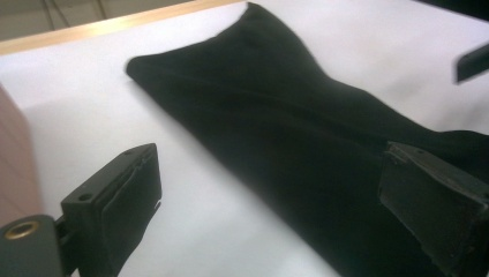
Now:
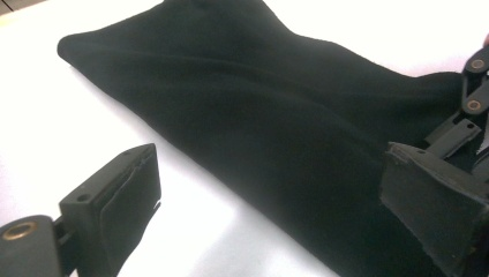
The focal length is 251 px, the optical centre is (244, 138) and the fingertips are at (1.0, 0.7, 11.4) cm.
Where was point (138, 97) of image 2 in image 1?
[197, 119]
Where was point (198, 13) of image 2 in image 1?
[249, 50]
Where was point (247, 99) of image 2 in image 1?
[286, 132]
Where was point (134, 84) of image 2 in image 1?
[192, 107]
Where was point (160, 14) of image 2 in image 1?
[214, 47]
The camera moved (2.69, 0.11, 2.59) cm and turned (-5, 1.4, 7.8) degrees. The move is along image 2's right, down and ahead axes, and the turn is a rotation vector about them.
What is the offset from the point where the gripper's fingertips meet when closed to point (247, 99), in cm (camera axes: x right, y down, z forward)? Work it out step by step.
In image 1: (286, 132)
Lens distortion: small
Corrected for the turn = (286, 132) rotated by (5, -1.4, -7.8) degrees = (277, 105)
Parallax in x = 277 - 247 = 30 px
Pixels from centre = 277 - 244 = 33 px
Depth = (focal length * move right - pixels from centre * move ahead) / parallax = (251 * 2.69 - 33 * 2.59) / 30 = (675.19 - 85.47) / 30 = 589.72 / 30 = 19.7 cm
Right of the camera = (x - centre x) * depth / focal length = (247 - 244) * 19.7 / 251 = 0.2 cm
Down from the camera = (y - centre y) * depth / focal length = (99 - 138) * 19.7 / 251 = -3.1 cm
Offset = (right, down, depth) - fingertips = (0.2, -3.1, 19.7) - (1.0, 0.7, 11.4) = (-0.8, -3.8, 8.3) cm
Is that point where the fingertips would close? no
